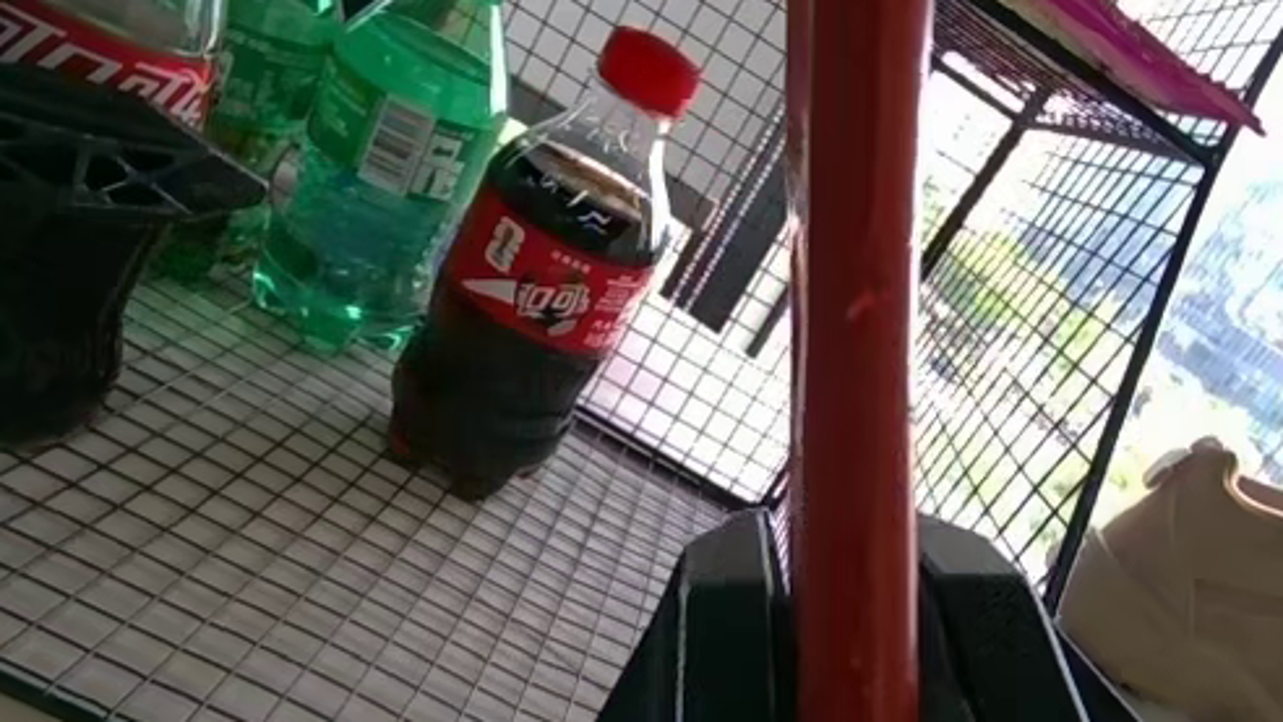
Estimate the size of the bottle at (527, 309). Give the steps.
True span ≈ 14.8 cm
Edge pixels: (448, 472), (659, 38)
Span in the image = √((659 − 448)² + (472 − 38)²) = 483 px
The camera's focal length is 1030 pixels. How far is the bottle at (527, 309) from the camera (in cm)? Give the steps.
Distance from the camera = focal length × true span ÷ span in the image = 1030 × 14.8 ÷ 483 = 31.6 cm
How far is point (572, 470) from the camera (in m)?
0.40
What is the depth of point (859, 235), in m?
0.06
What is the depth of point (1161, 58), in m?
0.21
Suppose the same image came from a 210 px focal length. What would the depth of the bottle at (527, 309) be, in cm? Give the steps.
Distance from the camera = focal length × true span ÷ span in the image = 210 × 14.8 ÷ 483 = 6.4 cm
